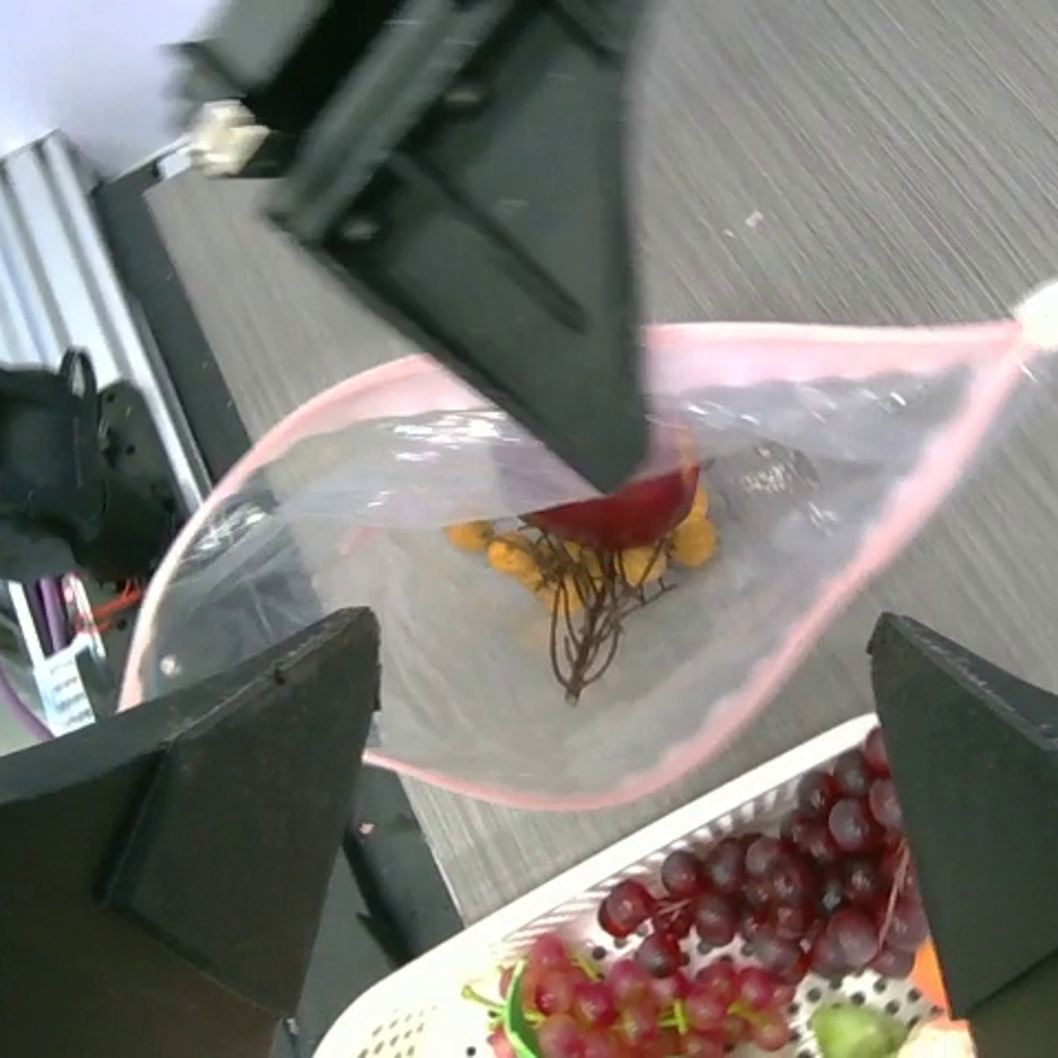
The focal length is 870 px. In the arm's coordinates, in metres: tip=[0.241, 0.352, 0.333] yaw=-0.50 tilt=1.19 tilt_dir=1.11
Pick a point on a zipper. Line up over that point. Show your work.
Zipper: at (834, 336)
Spot straight below the gripper: (692, 747)
Gap right in the picture ≈ 0.042 m
Gap up in the picture ≈ 0.065 m
Picture right, in the arm's axes = (cos(yaw), sin(yaw)) = (cos(-0.50), sin(-0.50)) = (0.878, -0.479)
Picture up, in the arm's axes = (-sin(yaw), cos(yaw)) = (0.479, 0.878)
Move = gap right × picture right + gap up × picture up = 0.042 × (0.878, -0.479) + 0.065 × (0.479, 0.878) = (0.068, 0.037) m
Goal = tip + move = (0.241, 0.352) + (0.068, 0.037) = (0.309, 0.389) m
Length of the move = √(0.068² + 0.037²) = 0.077 m
Lined up already (within 0.02 m)? 0.077 ≥ 0.02, so no
